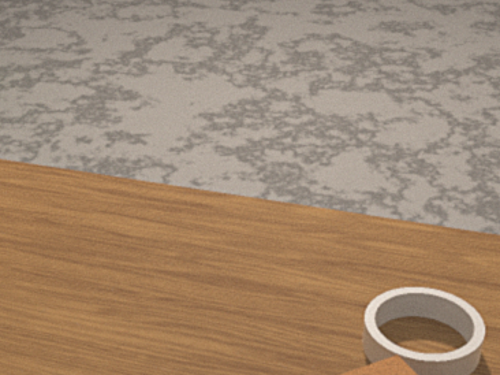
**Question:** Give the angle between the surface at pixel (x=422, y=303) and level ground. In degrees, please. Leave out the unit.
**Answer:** 90

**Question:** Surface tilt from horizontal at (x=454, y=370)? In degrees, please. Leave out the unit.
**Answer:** 90

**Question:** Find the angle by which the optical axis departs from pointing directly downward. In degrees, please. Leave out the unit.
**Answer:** 61

